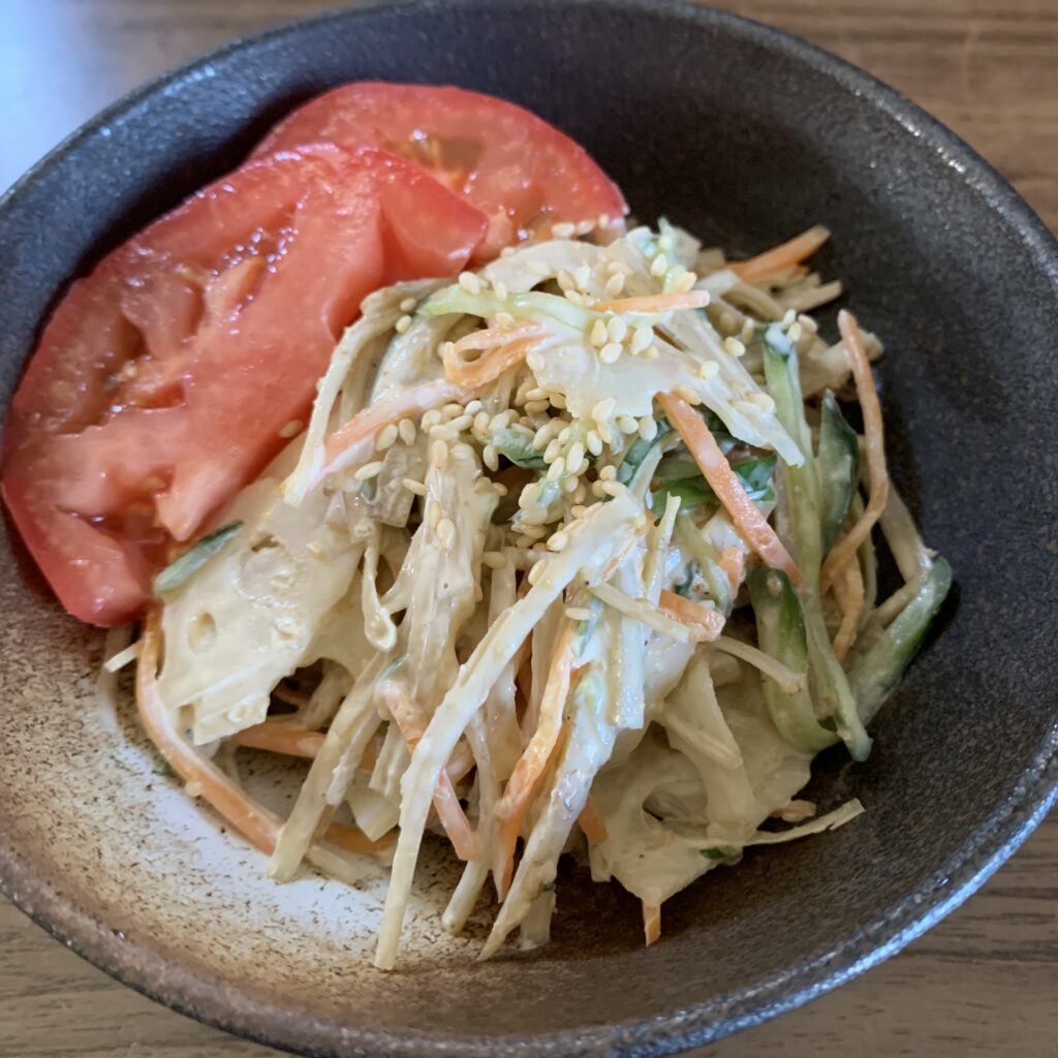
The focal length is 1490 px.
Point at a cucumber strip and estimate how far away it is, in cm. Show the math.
Position in the image: (808, 543)
Opposite edges: (774, 324), (856, 759)
Span in the image = √((856 - 774)² + (759 - 324)²) = 443 px
Actual span ≈ 5.7 cm
Depth = focal length × actual span / span in the image = 1490 × 5.7 / 443 = 19.2 cm
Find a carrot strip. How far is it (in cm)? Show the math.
Position in the image: (872, 453)
Opposite edges: (826, 590), (854, 317)
Span in the image = √((854 - 826)² + (590 - 317)²) = 274 px
Actual span ≈ 3.7 cm
Depth = focal length × actual span / span in the image = 1490 × 3.7 / 274 = 20.1 cm
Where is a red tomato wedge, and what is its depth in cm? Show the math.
Position in the image: (464, 151)
Opposite edges: (296, 111), (625, 206)
Span in the image = √((625 - 296)² + (206 - 111)²) = 342 px
Actual span ≈ 4.8 cm
Depth = focal length × actual span / span in the image = 1490 × 4.8 / 342 = 20.9 cm
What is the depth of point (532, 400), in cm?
18.4
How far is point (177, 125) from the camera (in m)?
0.21
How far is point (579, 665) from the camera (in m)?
0.17
